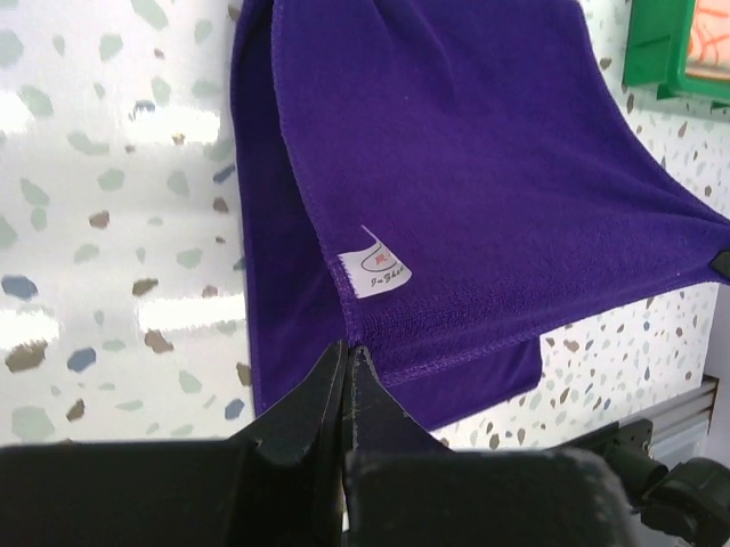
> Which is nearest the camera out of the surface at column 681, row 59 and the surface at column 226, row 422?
The surface at column 226, row 422.
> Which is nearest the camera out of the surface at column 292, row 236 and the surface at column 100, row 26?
The surface at column 100, row 26.
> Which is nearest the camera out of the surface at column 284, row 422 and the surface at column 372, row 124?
The surface at column 284, row 422.
